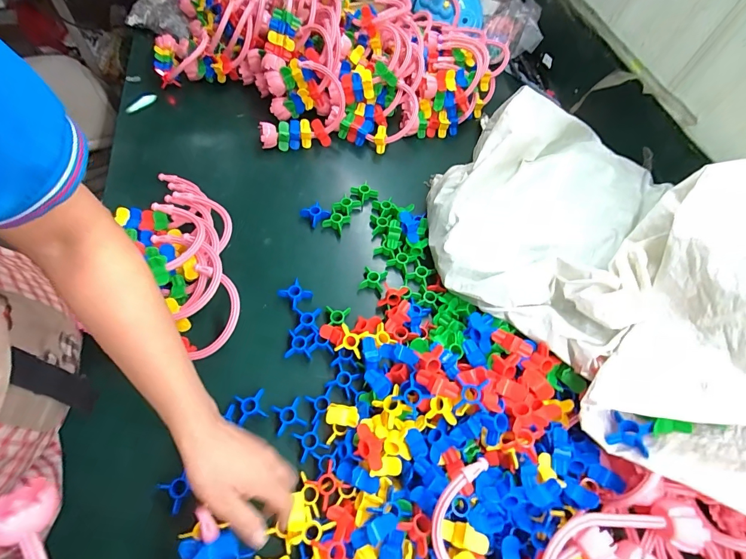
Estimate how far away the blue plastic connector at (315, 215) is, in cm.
69.1
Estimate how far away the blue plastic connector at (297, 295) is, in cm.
61.2
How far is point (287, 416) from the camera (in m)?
0.509
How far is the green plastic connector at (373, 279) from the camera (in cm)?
63.6
